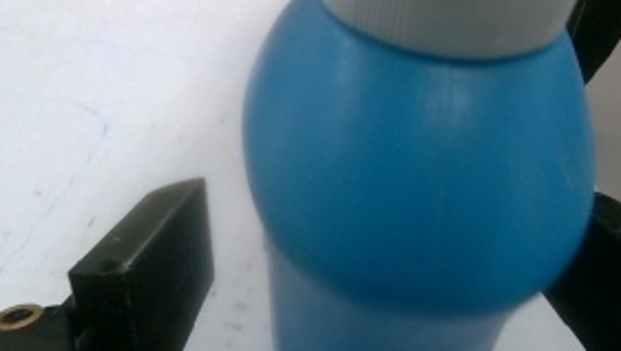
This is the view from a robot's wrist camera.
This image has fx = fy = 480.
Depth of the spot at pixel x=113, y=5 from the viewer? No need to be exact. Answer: 415 millimetres
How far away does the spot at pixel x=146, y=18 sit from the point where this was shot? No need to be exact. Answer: 402 millimetres
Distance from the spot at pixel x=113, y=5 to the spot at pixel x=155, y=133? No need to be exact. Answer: 177 millimetres
